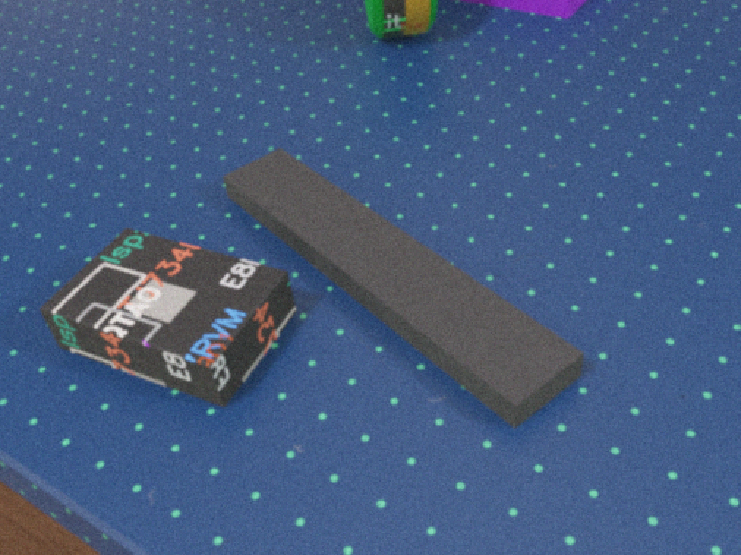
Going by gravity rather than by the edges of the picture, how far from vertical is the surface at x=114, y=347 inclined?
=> 0°
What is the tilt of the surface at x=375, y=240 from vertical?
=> 90°
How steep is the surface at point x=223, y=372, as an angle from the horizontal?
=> 90°
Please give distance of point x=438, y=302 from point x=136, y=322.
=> 0.102 m
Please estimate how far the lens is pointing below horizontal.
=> 42°
